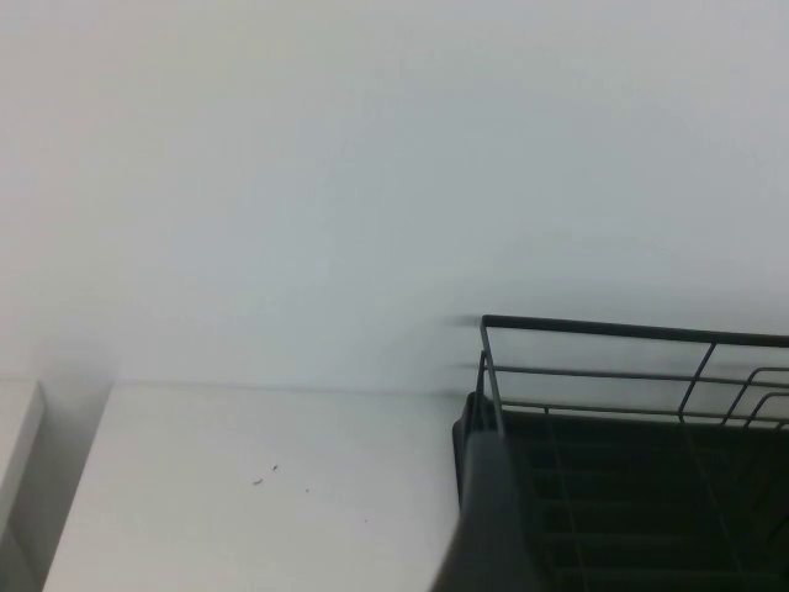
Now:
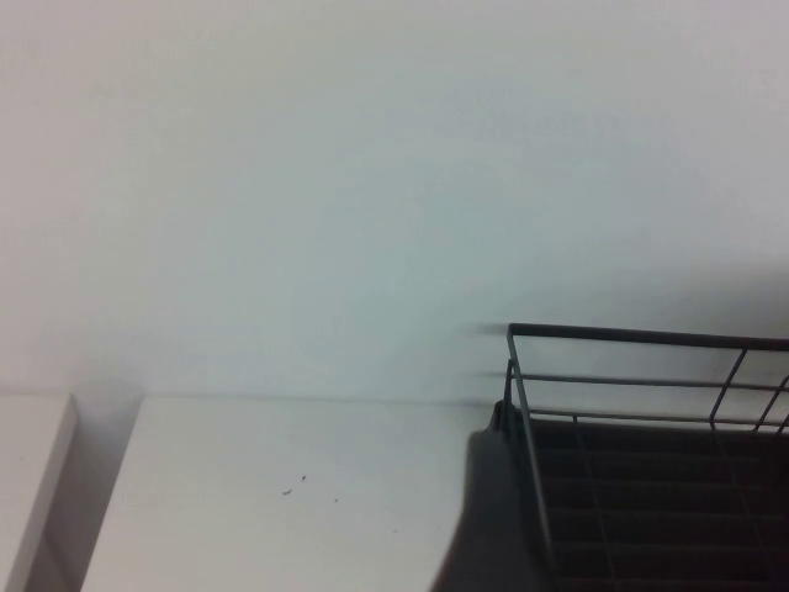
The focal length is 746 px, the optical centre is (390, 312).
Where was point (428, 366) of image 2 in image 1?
[401, 357]
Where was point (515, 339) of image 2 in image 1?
[489, 331]
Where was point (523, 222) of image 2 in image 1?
[498, 214]
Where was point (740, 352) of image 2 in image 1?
[709, 346]
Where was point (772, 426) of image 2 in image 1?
[739, 419]
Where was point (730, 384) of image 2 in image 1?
[699, 377]
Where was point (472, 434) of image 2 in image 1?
[446, 425]
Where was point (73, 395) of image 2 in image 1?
[40, 382]
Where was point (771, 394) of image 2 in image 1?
[738, 387]
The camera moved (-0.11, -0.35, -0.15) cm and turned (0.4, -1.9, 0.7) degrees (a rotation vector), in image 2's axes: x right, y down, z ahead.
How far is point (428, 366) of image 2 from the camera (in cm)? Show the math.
In image 1: (401, 357)
Lens distortion: small
Corrected for the turn = (401, 357) rotated by (-0.4, 1.9, -0.7) degrees = (426, 362)
Shift in y = 362 - 366 = -4 px, too small to triangulate
Depth by eye ~ 65.9 cm
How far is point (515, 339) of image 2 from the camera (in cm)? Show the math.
In image 1: (489, 331)
Lens distortion: small
Corrected for the turn = (489, 331) rotated by (-0.4, 1.9, -0.7) degrees = (515, 335)
Shift in y = 335 - 339 = -4 px, too small to triangulate
Depth by eye ~ 63.8 cm
